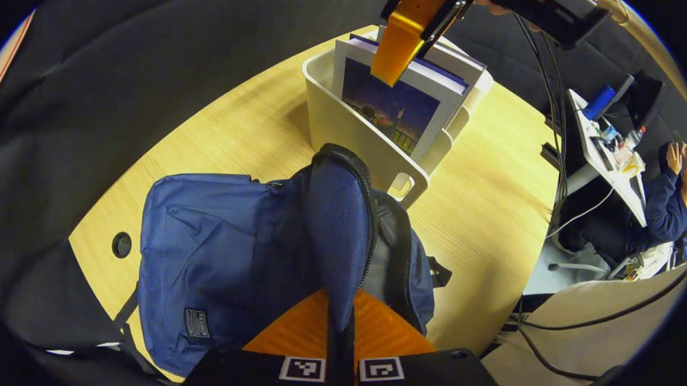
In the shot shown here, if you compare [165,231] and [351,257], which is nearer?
[351,257]

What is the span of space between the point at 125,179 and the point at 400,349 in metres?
0.520

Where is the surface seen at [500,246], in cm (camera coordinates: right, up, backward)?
(27.7, -10.8, -36.8)

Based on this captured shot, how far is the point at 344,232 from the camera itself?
0.415 ft

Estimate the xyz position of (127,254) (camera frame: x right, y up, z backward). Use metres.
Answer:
(-0.363, -0.122, -0.293)

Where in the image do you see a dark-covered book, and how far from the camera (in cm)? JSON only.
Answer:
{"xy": [393, 107], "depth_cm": 29.3}

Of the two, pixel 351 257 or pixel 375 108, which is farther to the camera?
pixel 375 108

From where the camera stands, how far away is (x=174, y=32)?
228 millimetres

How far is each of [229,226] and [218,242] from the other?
0.027m

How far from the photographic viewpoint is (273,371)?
0.187 ft

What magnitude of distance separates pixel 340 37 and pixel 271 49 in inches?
9.33

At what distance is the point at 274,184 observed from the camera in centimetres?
33.2

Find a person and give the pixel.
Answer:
[669, 203]

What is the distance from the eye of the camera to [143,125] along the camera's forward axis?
0.317m

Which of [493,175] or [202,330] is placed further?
[493,175]

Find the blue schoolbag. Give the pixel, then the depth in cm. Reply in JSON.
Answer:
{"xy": [224, 262], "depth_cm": 27.1}

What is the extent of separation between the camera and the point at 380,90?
279 mm

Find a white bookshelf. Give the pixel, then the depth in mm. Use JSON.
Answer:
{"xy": [341, 115], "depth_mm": 290}

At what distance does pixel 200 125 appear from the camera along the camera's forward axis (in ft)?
1.327

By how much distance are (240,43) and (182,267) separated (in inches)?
17.18

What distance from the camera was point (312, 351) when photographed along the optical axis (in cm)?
7.6
